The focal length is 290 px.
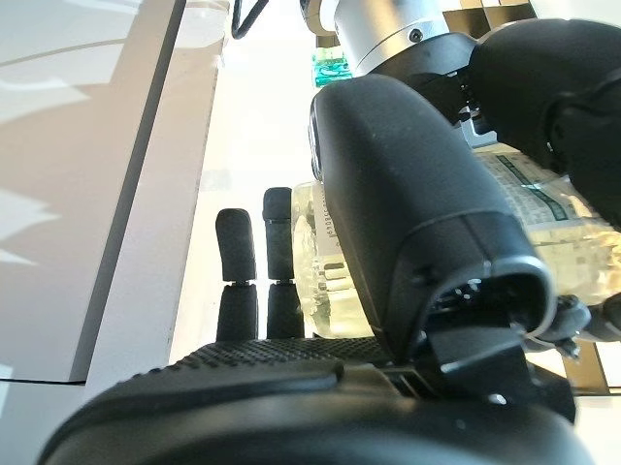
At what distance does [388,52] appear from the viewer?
14.2cm

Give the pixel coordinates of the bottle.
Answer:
(316, 258)

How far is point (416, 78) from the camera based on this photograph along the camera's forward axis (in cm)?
14.1

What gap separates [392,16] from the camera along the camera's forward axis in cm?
13.9

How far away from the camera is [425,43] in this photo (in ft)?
0.455

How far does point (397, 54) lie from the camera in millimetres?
141
